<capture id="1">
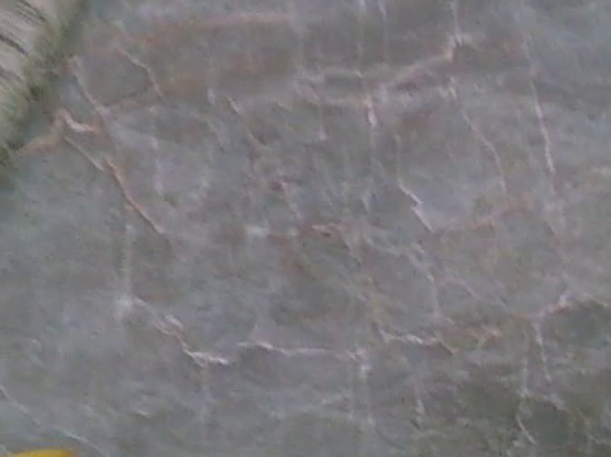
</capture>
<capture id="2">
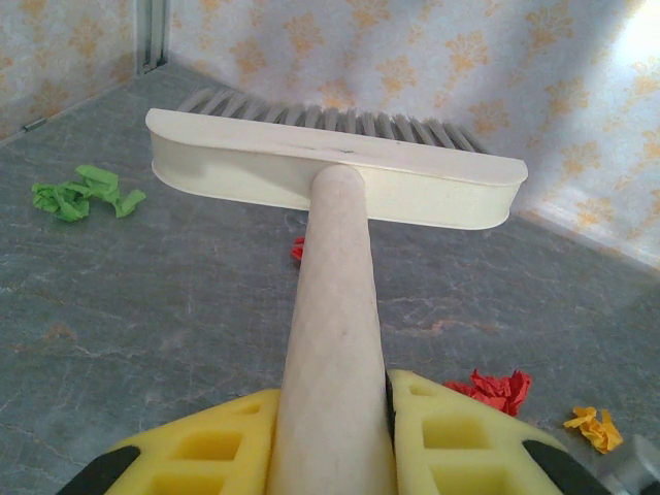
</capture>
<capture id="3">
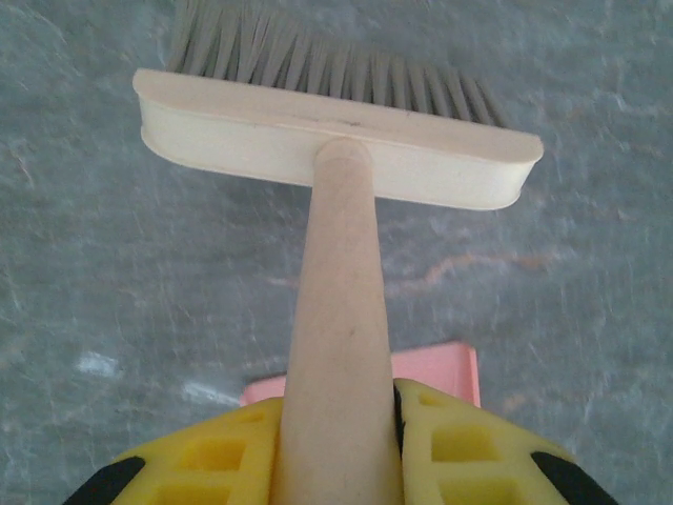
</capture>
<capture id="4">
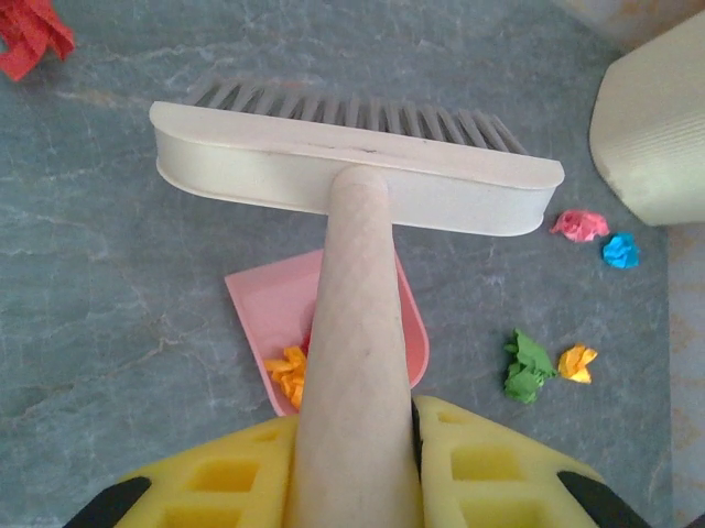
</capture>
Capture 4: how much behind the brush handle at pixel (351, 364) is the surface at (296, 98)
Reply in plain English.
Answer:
Just about 96 mm.
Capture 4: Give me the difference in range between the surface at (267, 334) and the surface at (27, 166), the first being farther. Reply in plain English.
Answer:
About 63 mm.
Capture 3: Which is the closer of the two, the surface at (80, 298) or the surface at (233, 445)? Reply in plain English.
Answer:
the surface at (233, 445)
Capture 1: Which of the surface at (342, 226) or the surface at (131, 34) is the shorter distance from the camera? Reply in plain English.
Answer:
The surface at (342, 226) is closer to the camera.
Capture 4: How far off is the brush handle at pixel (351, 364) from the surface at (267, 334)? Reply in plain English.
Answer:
Looks like 242 mm.
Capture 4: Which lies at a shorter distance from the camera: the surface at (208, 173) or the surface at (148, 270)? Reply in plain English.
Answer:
The surface at (208, 173), by the look of it.
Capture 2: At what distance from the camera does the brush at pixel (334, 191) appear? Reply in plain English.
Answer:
The depth is 133 mm.
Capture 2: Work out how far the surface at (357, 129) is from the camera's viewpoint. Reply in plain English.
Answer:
185 mm.
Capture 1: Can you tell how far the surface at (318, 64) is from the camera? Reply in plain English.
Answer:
About 168 mm from the camera.
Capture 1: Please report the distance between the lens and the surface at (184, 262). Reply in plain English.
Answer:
It's roughly 176 mm from the lens.
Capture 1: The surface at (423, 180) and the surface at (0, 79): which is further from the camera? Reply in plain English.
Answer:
The surface at (0, 79) is the more distant one.
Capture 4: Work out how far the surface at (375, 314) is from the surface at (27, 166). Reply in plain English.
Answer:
About 261 mm apart.
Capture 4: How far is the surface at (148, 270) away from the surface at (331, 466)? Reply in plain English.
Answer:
About 248 mm, straight-line.
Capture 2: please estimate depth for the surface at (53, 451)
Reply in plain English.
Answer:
233 mm.
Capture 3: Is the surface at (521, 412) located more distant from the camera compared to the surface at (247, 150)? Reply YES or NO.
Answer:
YES
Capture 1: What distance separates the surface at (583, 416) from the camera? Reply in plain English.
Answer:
The surface at (583, 416) sits about 136 mm away.
